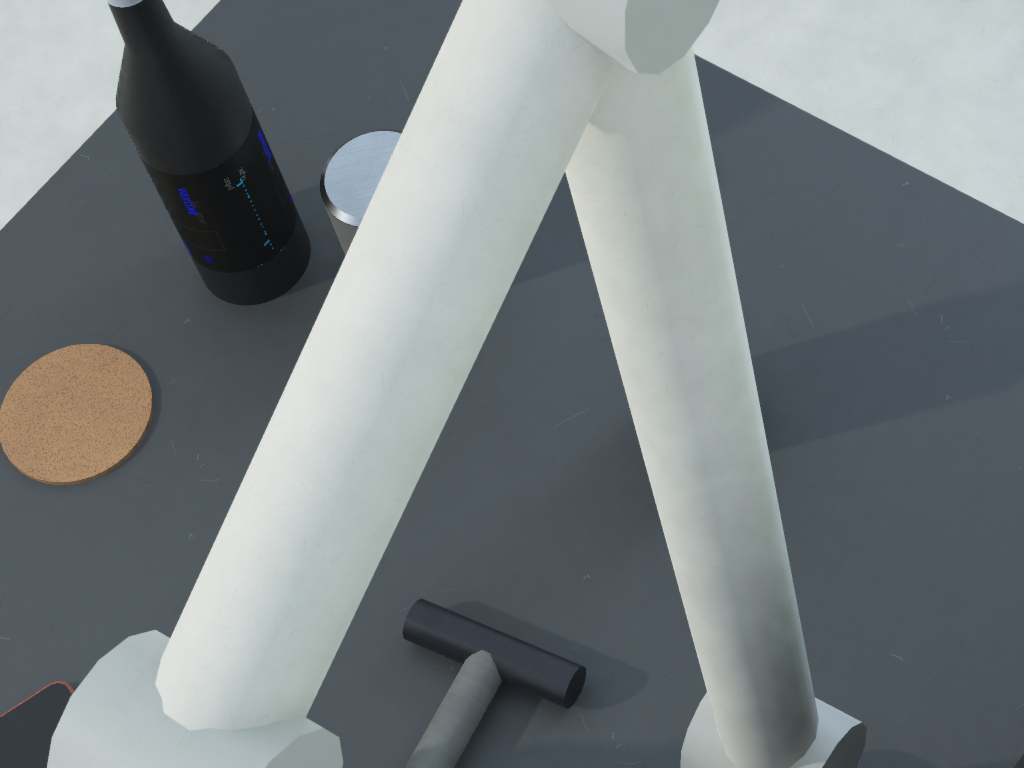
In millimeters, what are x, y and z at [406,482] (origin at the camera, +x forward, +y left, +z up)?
(831, 34, -31)

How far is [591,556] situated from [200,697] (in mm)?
753

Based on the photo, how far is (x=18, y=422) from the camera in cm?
169.5

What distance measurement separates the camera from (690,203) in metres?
0.896

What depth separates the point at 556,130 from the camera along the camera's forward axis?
0.799 meters

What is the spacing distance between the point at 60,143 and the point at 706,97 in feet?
4.814

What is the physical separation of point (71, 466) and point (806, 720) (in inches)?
23.03

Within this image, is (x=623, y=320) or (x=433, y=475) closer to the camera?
(x=623, y=320)

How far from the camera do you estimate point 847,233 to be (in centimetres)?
166.1

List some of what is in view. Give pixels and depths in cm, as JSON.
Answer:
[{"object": "coaster", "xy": [76, 414], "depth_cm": 169.0}]

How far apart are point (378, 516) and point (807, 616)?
2.427 feet

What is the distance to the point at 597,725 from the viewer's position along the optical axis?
1.519 meters

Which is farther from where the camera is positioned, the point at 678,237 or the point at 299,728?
the point at 678,237

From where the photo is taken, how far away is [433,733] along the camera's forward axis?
59.32 inches

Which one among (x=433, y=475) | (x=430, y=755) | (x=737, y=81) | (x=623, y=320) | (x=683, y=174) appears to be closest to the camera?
(x=683, y=174)

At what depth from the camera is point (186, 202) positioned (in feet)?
5.299

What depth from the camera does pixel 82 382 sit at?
67.00 inches

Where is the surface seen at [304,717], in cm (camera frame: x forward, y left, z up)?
(85.4, 6.8, -10.9)
